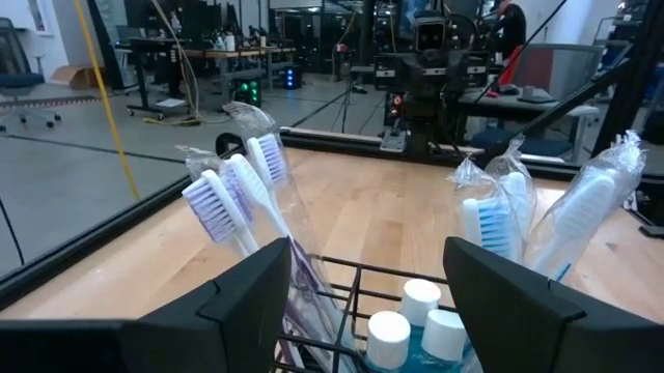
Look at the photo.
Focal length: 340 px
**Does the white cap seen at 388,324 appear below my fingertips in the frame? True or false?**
True.

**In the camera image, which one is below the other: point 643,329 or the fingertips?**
Point 643,329 appears below the fingertips in the camera image.

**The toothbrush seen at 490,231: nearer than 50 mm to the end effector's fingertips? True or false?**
false

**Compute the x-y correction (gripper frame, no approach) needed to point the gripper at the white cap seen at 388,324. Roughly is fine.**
The sideways and vertical offset from the gripper's axis to the white cap seen at 388,324 is 2 cm to the right and 7 cm down.

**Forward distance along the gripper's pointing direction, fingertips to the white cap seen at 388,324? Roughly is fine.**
5 cm in the pointing direction.

